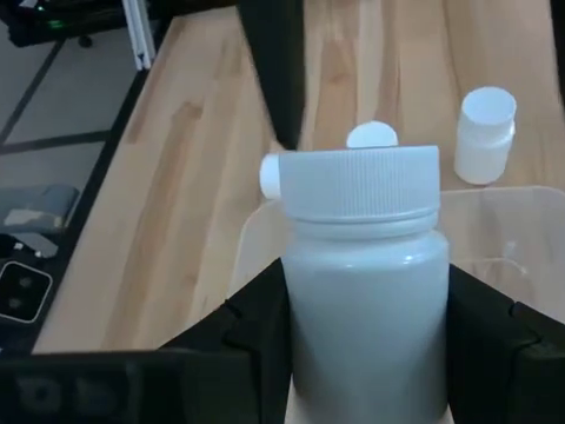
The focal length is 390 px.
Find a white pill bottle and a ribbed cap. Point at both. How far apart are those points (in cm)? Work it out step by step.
White pill bottle: pixel (365, 258), depth ≈ 7.2 cm
Ribbed cap: pixel (369, 184), depth ≈ 7.1 cm
Difference in the image plane ≈ 1.4 cm
Depth difference = 7.2 - 7.1 = 0.1 cm
Distance = √(difference in the image plane² + depth difference²) = √(1.4² + 0.1²) = 1.4 cm
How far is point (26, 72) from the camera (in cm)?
225.5
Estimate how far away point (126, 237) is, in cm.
36.2
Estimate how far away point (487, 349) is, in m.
0.073
